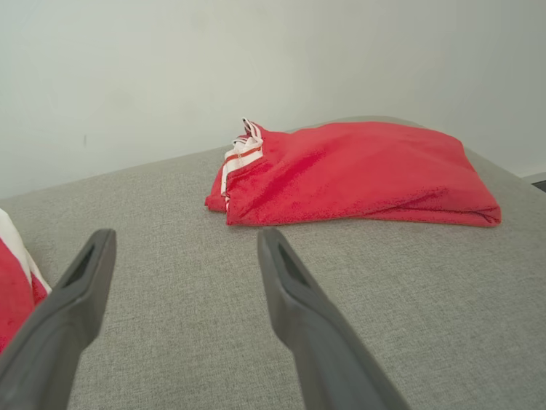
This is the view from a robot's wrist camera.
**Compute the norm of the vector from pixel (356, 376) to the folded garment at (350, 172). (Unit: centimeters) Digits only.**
23.5

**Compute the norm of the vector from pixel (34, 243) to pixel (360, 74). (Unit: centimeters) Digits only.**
50.5

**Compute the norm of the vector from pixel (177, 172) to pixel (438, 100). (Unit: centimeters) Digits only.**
47.1

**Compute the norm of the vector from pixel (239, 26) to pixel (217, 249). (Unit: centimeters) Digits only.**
35.9

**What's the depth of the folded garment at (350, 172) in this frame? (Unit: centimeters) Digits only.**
29.4

